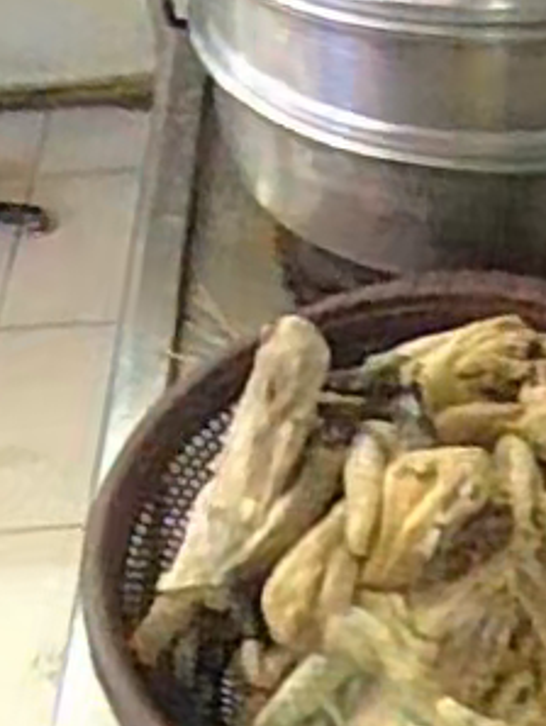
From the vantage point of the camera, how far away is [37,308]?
7.801ft

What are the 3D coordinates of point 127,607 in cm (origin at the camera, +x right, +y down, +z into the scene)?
(-6.6, 11.3, 66.3)

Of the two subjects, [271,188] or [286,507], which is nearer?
[286,507]

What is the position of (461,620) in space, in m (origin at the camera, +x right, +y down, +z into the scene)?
(0.072, 0.098, 0.538)

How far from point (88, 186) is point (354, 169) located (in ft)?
6.584

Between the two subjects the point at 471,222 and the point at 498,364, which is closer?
the point at 498,364

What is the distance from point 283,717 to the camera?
0.565 m

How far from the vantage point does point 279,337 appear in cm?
63.0

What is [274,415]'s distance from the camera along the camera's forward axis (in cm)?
62.3

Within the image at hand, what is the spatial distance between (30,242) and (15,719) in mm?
965

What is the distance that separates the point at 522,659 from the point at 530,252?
36.2cm

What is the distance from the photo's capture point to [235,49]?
0.839m

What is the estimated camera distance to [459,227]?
32.81 inches

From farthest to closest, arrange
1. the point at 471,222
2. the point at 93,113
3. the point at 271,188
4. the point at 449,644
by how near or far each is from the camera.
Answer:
the point at 93,113 > the point at 271,188 > the point at 471,222 > the point at 449,644

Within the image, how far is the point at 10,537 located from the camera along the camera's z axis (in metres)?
1.949

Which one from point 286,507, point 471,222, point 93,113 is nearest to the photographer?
point 286,507

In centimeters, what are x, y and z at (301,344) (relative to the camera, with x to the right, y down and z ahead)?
(1.2, -0.8, 61.5)

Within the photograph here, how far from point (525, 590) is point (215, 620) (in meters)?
0.173

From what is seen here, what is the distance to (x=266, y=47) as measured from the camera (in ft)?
2.633

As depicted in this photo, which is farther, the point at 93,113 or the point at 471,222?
the point at 93,113

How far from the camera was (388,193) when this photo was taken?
2.677 ft

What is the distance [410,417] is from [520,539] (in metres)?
0.084

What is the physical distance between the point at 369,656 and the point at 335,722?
0.040 metres
